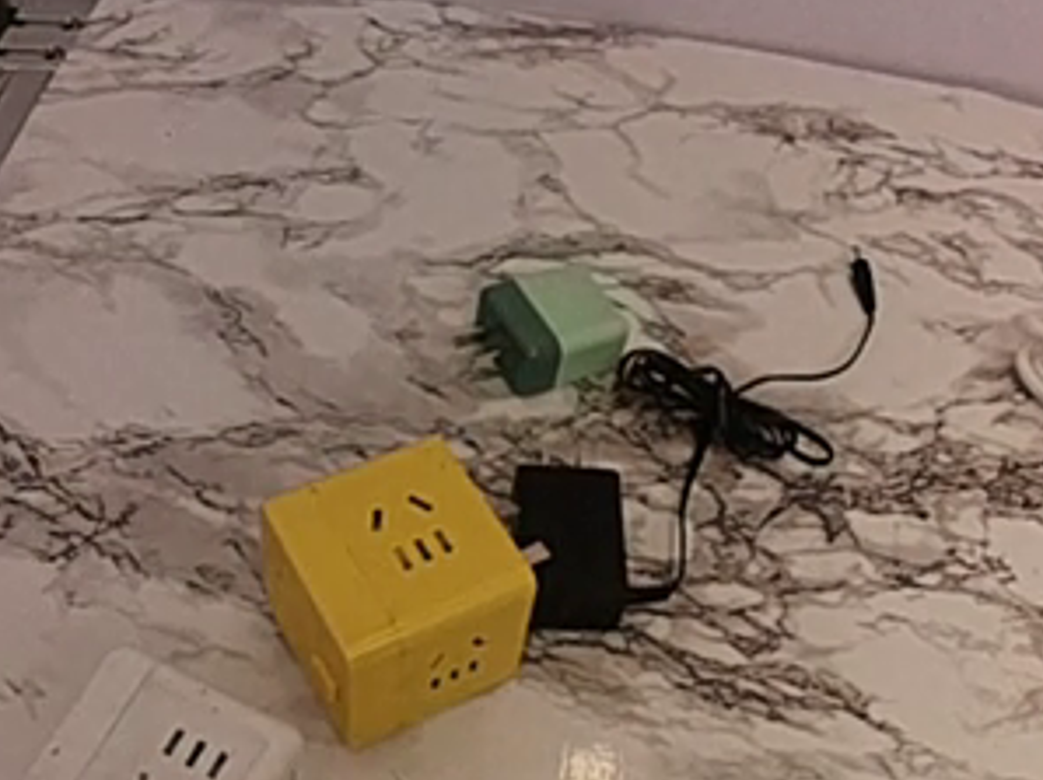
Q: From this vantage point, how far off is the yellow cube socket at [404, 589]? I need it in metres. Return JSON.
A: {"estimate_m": 0.309}
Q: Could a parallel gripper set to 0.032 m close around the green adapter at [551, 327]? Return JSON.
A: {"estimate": false}
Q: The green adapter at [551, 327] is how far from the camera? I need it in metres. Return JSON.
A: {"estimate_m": 0.430}
